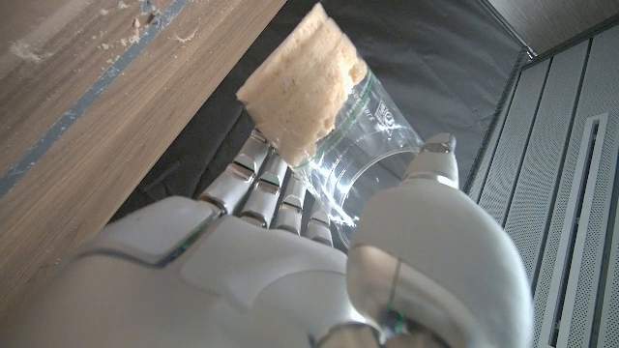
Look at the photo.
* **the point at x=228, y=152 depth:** 22.0 inches.
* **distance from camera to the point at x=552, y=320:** 36.1 inches.
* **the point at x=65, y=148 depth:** 10.5 inches.
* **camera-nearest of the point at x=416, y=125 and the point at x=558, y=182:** The point at x=416, y=125.
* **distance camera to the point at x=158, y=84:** 13.8 inches.
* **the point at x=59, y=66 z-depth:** 8.3 inches.
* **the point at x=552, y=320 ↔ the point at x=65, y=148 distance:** 62.7 inches.
